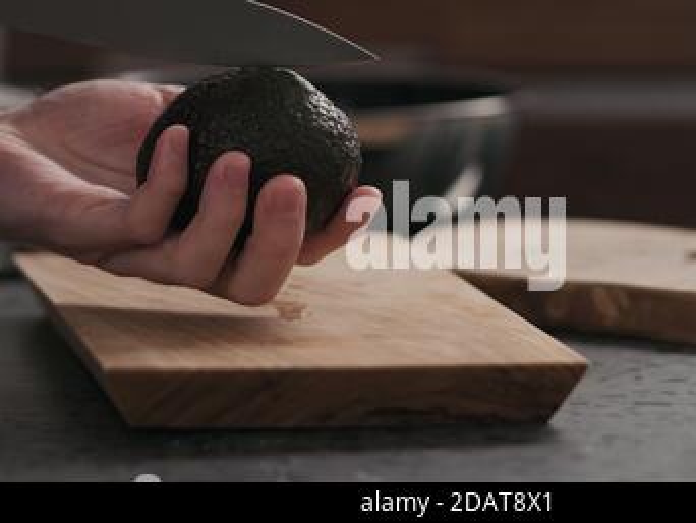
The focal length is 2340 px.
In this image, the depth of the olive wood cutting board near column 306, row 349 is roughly 32.3 in.
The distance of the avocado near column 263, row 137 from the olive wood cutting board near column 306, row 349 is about 3.3 in.
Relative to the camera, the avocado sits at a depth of 33.4 in.
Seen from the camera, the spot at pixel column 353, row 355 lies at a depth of 32.0 in.
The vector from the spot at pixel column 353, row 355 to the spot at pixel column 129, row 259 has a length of 4.2 in.
